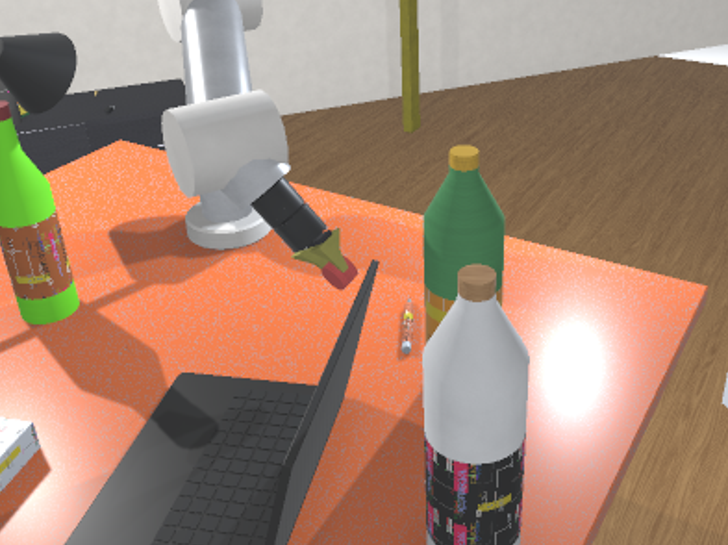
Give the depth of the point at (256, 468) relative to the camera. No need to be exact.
913mm
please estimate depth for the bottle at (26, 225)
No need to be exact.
1112mm
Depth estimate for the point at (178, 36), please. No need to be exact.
1130mm
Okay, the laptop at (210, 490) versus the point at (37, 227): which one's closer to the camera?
the laptop at (210, 490)
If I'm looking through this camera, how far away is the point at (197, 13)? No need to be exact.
1071mm
